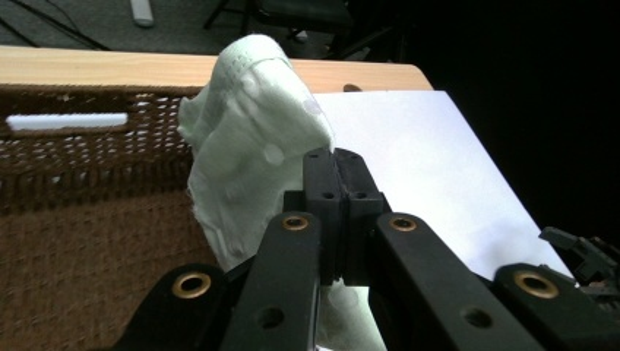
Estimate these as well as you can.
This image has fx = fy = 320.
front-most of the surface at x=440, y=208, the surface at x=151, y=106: The surface at x=151, y=106.
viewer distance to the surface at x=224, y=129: 137 mm.
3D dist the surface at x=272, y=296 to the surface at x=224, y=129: 98 mm.
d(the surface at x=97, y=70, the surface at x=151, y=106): 174 mm.
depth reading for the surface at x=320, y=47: 1613 mm.
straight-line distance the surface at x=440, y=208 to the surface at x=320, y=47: 1312 mm.
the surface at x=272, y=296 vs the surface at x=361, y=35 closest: The surface at x=272, y=296.
